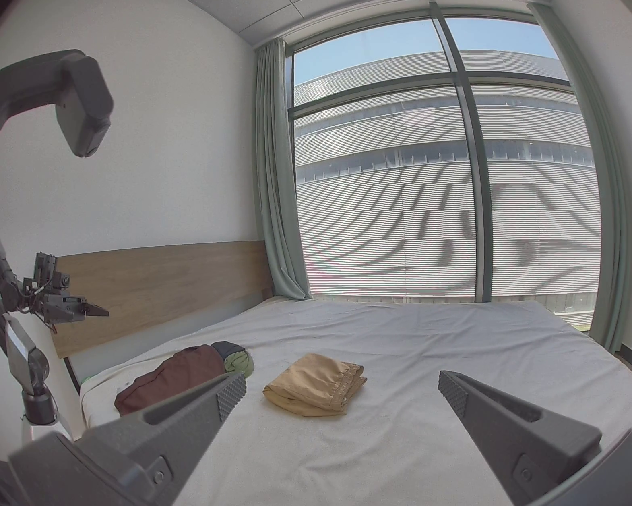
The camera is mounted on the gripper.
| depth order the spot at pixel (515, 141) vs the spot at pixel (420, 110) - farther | The spot at pixel (420, 110). |
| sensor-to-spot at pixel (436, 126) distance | 127 cm. |
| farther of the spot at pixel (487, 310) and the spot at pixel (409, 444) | The spot at pixel (487, 310). |
